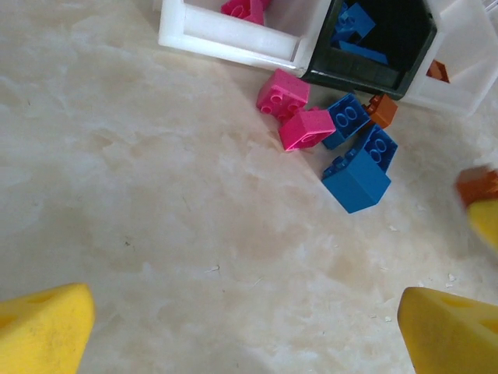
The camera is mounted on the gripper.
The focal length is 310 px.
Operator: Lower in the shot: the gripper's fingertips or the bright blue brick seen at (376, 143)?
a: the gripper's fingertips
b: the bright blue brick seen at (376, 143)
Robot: a
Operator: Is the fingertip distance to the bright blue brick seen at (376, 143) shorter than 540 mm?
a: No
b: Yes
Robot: b
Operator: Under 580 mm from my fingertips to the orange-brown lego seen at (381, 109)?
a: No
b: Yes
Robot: b
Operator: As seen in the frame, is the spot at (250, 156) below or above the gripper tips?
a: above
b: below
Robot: a
